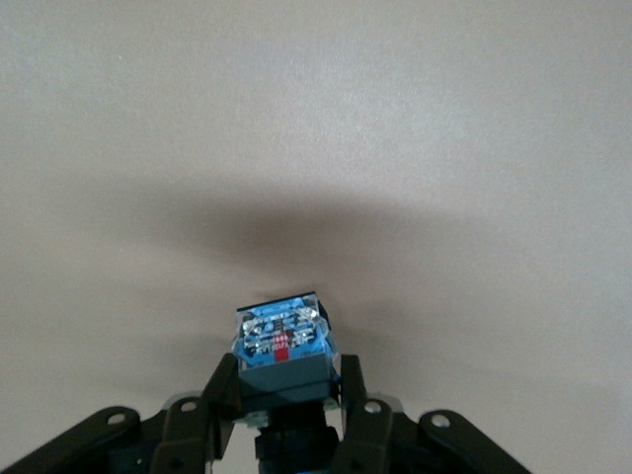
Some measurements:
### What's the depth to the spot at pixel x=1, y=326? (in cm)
approximately 20.2 cm

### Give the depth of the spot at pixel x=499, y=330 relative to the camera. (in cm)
approximately 18.8 cm

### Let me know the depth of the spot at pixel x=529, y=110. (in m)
approximately 0.170 m

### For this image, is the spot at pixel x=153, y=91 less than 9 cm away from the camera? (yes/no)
no

